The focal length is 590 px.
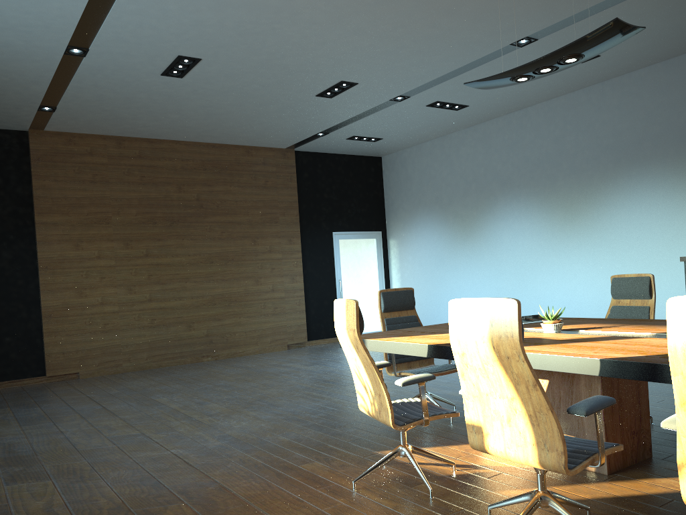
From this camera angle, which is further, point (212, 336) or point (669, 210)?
point (212, 336)

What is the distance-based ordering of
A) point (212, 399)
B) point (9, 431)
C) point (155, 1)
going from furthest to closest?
1. point (212, 399)
2. point (9, 431)
3. point (155, 1)

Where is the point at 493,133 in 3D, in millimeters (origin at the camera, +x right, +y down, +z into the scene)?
(2498, -2520, 9858)

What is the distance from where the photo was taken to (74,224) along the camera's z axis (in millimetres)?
8942

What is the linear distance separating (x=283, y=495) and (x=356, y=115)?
683 cm

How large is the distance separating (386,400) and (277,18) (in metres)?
3.96

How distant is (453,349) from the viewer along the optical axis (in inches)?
106

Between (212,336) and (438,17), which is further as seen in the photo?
(212,336)

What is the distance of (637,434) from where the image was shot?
363 centimetres

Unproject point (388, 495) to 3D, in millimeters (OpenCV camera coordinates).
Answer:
(256, 1193, 3359)

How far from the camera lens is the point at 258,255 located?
10631 mm

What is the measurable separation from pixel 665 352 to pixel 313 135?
322 inches

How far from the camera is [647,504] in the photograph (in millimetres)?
3005

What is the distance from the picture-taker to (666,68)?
748cm

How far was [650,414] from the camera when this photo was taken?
4742mm

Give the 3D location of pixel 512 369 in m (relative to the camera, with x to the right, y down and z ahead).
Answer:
(0.70, 0.35, 2.45)

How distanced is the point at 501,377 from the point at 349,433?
2.45m

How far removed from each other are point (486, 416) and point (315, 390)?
4.16 m

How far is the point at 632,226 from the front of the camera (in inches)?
314

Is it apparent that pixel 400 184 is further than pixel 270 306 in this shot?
Yes

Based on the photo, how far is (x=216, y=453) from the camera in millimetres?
4440

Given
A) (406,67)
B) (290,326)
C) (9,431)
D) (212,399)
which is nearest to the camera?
(9,431)

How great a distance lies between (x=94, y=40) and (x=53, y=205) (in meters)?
3.75
